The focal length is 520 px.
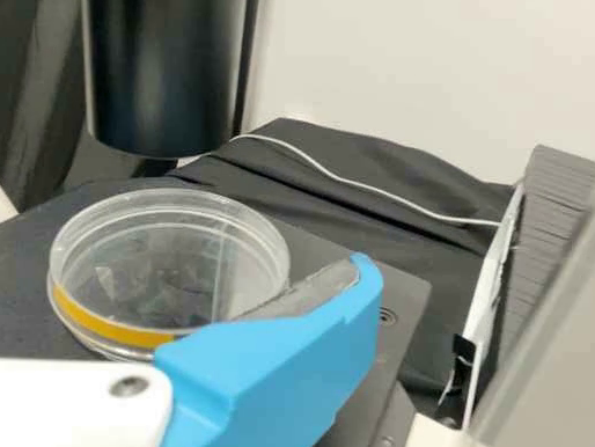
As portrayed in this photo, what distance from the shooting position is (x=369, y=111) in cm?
86.3

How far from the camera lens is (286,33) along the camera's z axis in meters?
0.878

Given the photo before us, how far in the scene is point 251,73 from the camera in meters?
0.940

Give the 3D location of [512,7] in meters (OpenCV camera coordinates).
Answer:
(0.293, -0.295, 0.709)

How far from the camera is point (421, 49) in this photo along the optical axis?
786 millimetres

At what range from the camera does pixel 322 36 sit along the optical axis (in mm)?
850

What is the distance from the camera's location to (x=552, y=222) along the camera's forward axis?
445mm

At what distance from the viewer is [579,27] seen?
684 millimetres

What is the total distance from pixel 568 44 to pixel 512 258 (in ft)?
1.522

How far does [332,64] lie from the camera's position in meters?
0.860

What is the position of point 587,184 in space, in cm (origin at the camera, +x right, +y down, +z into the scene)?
(29.8, -4.0, 54.1)

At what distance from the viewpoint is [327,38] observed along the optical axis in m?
0.847

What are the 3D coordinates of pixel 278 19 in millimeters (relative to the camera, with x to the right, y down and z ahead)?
(-32, -347, 875)
